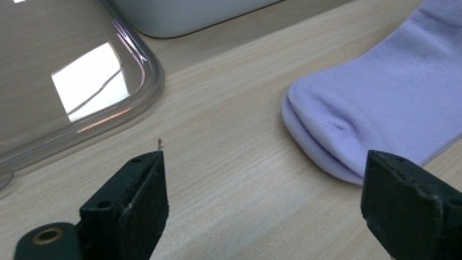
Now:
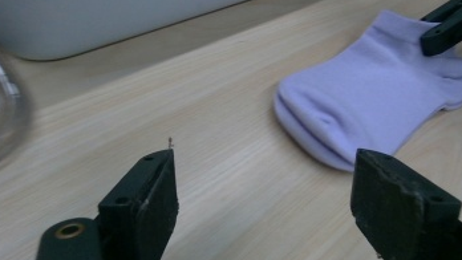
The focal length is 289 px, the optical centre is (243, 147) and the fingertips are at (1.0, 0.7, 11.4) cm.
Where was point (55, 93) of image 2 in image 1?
[175, 63]
